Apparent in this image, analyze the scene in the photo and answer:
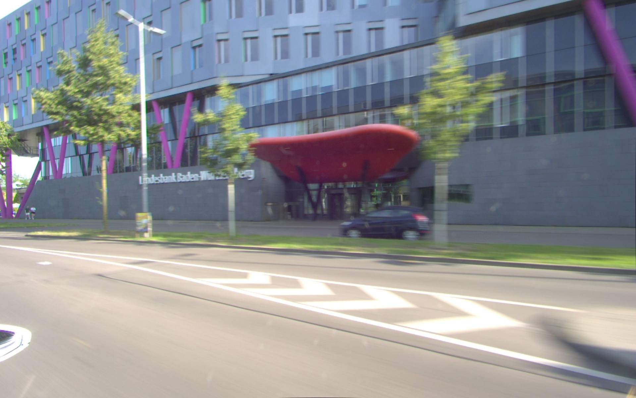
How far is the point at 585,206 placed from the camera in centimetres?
1727

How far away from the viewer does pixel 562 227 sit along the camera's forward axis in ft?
56.5

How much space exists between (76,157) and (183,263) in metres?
45.0

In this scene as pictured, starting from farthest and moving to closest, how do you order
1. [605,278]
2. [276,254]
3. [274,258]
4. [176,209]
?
[176,209] → [276,254] → [274,258] → [605,278]

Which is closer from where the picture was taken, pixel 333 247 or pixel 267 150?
pixel 333 247

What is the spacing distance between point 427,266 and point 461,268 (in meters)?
0.80

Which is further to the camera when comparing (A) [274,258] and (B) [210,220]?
(B) [210,220]

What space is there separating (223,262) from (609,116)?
21.1 metres

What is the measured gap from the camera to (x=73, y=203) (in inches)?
1572

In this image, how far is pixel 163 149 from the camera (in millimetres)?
34531

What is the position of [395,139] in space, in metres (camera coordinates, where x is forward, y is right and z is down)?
(17.86, 4.23, -3.46)

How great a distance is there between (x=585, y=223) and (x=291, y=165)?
18.0 meters

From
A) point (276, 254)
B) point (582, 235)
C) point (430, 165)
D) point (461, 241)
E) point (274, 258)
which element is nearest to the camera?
point (274, 258)

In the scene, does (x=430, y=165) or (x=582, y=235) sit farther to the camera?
(x=430, y=165)

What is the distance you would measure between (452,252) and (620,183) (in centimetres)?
1347

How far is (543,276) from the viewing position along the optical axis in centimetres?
704

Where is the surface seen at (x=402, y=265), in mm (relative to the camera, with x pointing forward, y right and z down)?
(8438, 2196, 1507)

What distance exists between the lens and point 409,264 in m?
8.42

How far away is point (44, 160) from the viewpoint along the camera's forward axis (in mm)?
47607

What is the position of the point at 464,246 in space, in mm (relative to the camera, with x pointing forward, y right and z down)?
(11268, 5054, 1396)

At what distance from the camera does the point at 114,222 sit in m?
29.3

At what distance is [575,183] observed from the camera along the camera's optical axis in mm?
17477

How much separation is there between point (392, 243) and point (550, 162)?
12046 mm
